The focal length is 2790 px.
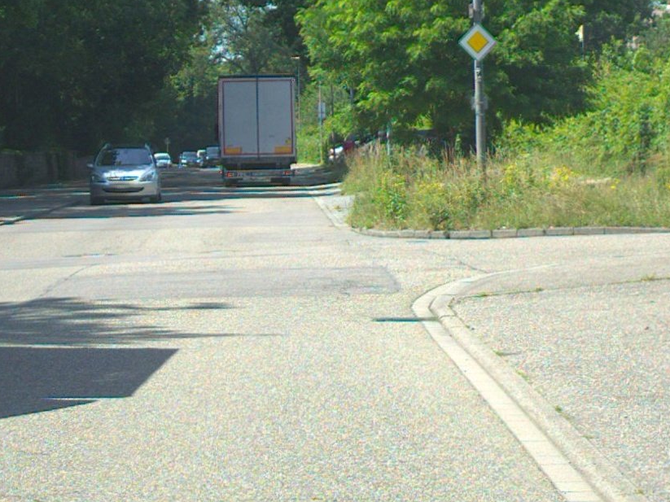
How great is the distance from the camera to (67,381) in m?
16.8

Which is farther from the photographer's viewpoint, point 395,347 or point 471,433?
point 395,347

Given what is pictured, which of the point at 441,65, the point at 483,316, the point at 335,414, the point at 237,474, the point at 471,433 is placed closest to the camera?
the point at 237,474

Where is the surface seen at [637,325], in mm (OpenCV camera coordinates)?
(2144, 520, 19806)

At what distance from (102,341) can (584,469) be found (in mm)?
7706

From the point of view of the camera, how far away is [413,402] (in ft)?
50.2

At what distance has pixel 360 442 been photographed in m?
13.4

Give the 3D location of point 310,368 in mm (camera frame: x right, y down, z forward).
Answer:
(-152, 723, 17317)

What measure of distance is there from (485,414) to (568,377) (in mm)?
1675

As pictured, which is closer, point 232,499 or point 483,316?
point 232,499

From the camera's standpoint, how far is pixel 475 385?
16237mm

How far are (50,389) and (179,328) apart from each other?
4.86 metres

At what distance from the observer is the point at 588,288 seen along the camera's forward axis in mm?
23936

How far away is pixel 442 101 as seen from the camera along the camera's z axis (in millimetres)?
59821

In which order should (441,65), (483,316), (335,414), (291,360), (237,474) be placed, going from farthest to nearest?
(441,65) > (483,316) > (291,360) > (335,414) > (237,474)

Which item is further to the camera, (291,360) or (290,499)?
(291,360)

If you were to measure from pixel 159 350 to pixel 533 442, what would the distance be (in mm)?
5818

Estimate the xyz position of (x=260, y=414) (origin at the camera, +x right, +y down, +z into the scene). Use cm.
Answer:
(-40, 85, 1467)

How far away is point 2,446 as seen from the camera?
13.3m

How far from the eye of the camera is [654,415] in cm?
1406

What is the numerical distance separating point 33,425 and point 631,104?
56.0 m

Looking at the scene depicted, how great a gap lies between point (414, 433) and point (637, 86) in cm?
5930

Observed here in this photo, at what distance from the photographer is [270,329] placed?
20906mm
